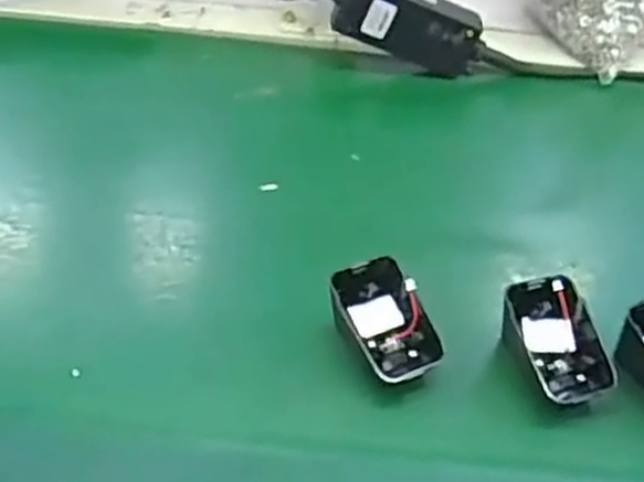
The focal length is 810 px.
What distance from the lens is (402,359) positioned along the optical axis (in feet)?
1.45

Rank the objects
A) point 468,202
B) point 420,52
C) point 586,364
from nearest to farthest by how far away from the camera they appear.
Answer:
point 586,364, point 420,52, point 468,202

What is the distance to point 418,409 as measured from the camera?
0.43 m

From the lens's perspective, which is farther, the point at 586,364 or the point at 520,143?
the point at 520,143

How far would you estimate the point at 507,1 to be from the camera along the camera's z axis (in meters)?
0.80

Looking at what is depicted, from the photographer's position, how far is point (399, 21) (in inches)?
25.35

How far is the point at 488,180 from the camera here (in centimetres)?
71.8

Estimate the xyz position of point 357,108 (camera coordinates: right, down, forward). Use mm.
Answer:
(31, -117, 719)

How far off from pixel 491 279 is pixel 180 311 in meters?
0.29

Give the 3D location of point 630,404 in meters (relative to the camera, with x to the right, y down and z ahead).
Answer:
(0.167, 0.089, 0.436)

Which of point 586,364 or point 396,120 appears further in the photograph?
point 396,120

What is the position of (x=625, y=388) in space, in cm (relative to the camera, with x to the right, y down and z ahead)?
(16.6, 8.1, 44.0)

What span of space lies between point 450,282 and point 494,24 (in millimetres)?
257

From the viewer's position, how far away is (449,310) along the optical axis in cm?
74.4

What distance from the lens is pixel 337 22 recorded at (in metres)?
0.65

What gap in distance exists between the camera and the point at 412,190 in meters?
0.73

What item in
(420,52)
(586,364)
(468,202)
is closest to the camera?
(586,364)

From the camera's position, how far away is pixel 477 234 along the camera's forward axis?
73.0cm

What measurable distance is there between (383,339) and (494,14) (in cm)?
46.3

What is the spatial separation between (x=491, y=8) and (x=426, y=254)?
0.26 meters

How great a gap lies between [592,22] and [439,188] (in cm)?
19.1

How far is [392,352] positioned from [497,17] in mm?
461

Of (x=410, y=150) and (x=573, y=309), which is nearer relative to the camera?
(x=573, y=309)
